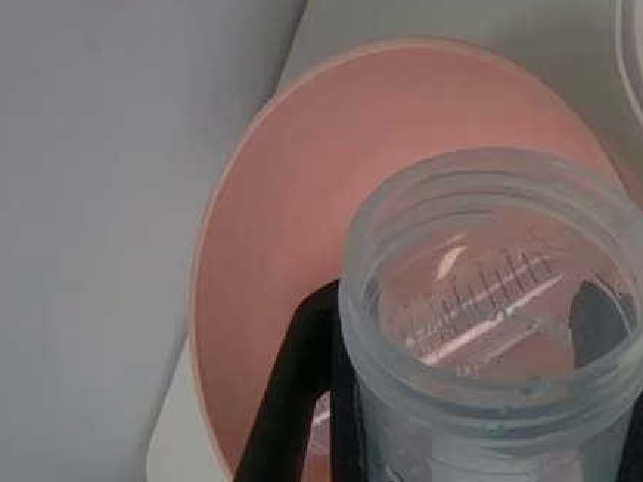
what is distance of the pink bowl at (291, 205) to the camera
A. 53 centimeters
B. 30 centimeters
B
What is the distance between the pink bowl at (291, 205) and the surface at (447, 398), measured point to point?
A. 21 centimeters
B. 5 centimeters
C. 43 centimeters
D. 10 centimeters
A
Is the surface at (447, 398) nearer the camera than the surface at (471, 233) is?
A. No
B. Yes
B
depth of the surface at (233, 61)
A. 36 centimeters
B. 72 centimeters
A
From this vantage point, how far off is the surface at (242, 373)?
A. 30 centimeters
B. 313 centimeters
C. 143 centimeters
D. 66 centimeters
A
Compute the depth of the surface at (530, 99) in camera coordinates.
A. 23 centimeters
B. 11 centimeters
A
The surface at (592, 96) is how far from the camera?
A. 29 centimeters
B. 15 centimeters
A
